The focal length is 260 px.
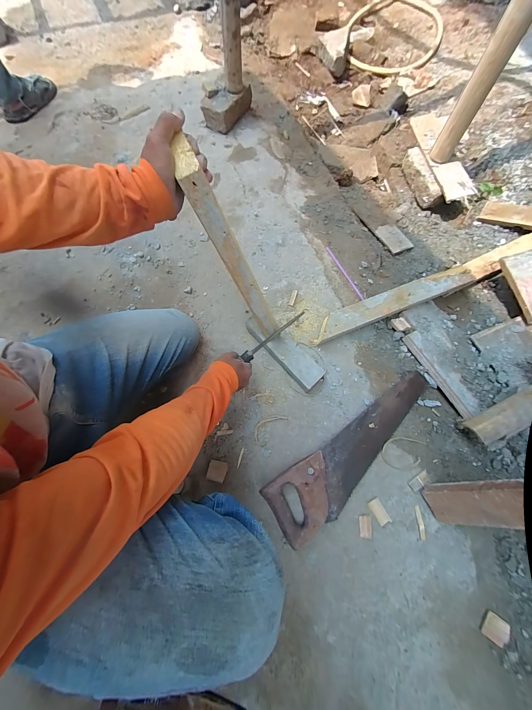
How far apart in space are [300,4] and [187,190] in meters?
2.15

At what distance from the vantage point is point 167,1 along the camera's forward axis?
5.124 feet

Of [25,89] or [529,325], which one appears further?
[25,89]

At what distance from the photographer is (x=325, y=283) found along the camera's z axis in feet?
2.47

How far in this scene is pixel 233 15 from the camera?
80.8 centimetres

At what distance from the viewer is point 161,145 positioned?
32.3cm

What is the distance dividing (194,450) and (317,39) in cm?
198.3

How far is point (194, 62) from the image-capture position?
1.27 m

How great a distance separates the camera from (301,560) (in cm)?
51.7

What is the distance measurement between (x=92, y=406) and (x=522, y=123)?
1.64m

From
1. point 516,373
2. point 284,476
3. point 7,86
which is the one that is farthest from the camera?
point 7,86

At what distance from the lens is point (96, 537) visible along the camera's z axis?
210 millimetres

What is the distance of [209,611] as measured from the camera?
0.763 ft

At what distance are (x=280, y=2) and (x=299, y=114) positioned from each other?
3.398 feet

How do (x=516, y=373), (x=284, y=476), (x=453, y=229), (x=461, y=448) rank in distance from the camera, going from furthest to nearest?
(x=453, y=229)
(x=516, y=373)
(x=461, y=448)
(x=284, y=476)

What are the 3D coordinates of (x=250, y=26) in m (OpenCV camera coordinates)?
(-0.088, -1.804, 1.450)

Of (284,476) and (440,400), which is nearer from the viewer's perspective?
(284,476)

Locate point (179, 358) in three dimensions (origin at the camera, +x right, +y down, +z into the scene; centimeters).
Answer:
(-18.7, 0.8, 57.0)

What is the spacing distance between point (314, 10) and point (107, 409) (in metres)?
2.36

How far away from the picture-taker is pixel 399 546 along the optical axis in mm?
526

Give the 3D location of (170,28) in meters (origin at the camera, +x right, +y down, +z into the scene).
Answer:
(-0.516, -1.770, 1.432)

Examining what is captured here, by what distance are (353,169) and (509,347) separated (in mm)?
797
